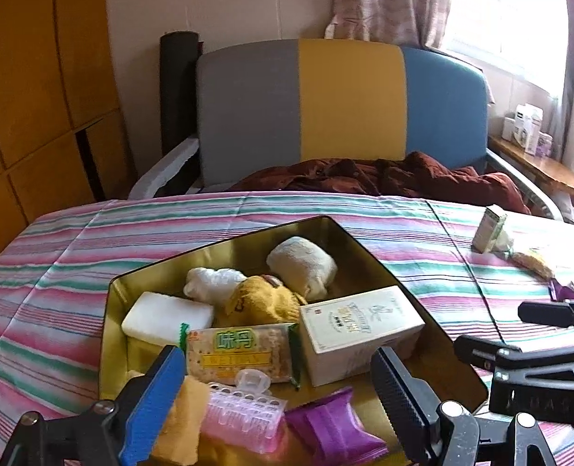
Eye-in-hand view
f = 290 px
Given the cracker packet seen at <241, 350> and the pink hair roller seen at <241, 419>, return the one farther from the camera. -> cracker packet
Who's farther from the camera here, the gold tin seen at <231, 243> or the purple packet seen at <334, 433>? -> gold tin
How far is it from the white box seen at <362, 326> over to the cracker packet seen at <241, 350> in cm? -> 10
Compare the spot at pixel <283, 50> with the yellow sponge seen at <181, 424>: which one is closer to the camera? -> yellow sponge seen at <181, 424>
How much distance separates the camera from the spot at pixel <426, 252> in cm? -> 38
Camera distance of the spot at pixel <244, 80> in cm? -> 93
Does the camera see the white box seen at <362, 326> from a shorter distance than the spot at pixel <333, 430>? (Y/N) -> N.
